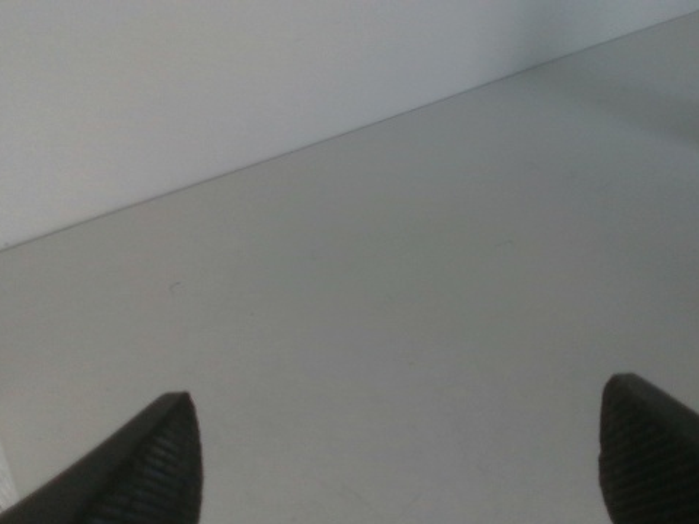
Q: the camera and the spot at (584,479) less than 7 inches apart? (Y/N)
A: N
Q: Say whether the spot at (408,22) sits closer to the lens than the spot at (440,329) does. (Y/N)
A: N
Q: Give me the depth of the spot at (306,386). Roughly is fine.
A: 18 inches
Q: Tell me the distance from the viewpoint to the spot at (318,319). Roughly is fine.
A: 20 inches
